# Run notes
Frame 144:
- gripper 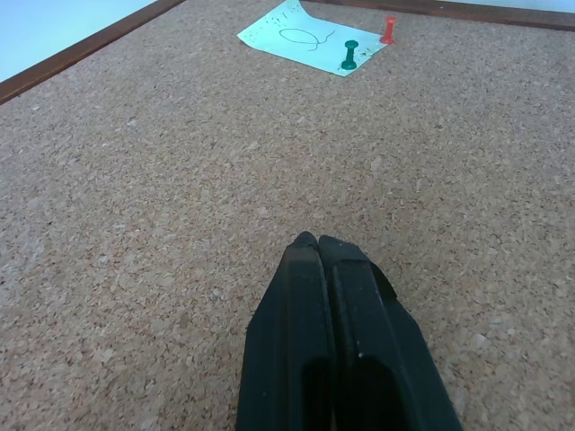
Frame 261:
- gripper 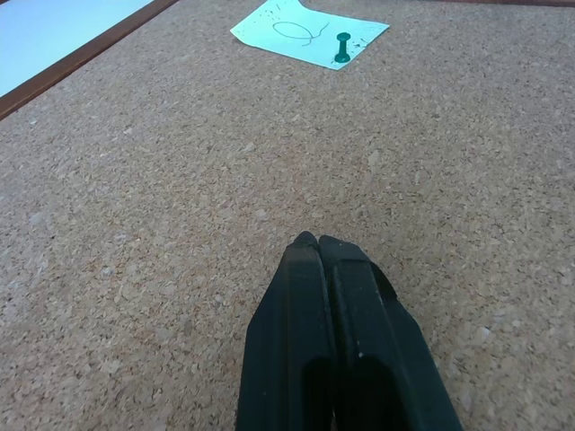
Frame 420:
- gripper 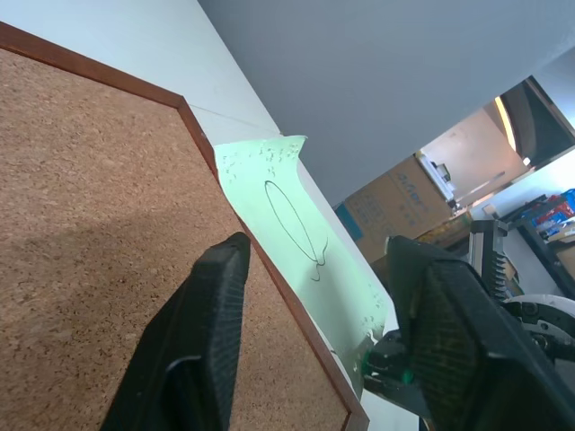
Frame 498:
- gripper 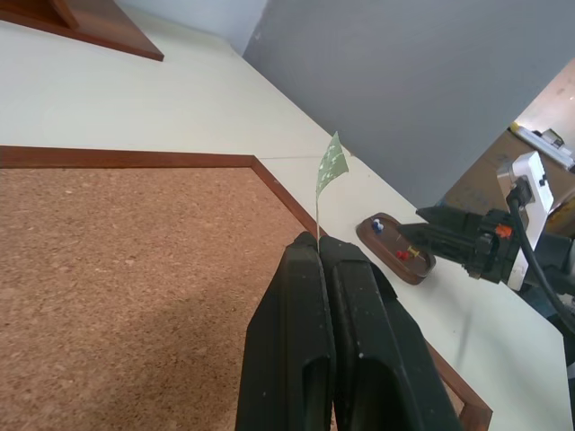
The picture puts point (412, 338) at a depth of 6.3 cm.
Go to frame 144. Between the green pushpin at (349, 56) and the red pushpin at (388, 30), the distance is 3.4 cm.
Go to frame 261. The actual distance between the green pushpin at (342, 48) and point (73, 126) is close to 14.2 cm.
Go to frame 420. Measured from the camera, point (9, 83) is 15.8 cm away.
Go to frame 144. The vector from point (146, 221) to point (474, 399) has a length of 11.0 cm.
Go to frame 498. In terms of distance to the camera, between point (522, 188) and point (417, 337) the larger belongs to point (522, 188).
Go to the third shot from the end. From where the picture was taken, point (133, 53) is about 21.5 cm away.
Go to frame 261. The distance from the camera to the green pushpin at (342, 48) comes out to 18.5 cm.
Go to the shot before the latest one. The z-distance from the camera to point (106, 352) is 12.8 cm.
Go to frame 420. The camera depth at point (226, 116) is 39.5 cm.
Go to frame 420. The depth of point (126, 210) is 17.5 cm.
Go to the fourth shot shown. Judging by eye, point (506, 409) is 29.1 cm from the camera.
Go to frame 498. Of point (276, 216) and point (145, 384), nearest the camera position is point (145, 384).
